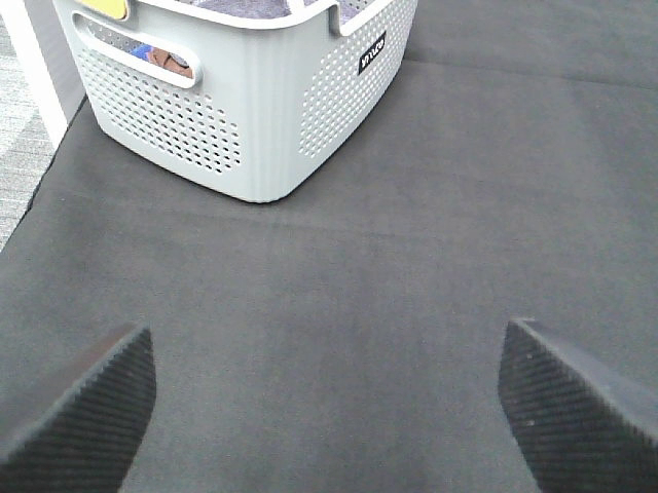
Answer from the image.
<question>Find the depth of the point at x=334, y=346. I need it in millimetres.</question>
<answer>~398mm</answer>
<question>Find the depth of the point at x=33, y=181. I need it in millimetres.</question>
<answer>~1497mm</answer>
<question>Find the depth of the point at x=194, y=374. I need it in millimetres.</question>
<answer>~373mm</answer>
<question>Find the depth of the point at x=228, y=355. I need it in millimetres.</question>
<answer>~385mm</answer>
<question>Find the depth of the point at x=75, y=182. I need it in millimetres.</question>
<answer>~486mm</answer>
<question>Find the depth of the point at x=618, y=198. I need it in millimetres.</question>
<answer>~542mm</answer>
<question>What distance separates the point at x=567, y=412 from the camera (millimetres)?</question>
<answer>~93mm</answer>
